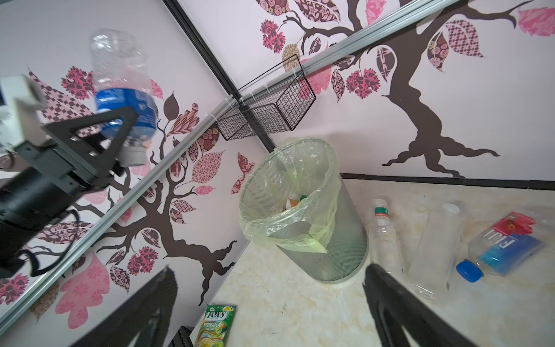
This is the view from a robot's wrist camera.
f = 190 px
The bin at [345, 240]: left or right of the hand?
Pretty sure it's right.
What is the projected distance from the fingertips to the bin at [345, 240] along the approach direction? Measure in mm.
Approximately 263mm.
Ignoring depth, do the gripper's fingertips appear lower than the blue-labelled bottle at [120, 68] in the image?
Yes.
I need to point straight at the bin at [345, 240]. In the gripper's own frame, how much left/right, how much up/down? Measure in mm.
It's 180mm to the right and 260mm down in the gripper's frame.
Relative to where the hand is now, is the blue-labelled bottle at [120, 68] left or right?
Left, I think.
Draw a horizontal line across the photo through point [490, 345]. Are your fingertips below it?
No.
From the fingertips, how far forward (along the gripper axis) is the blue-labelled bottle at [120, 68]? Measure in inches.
I'd say 8.5in.
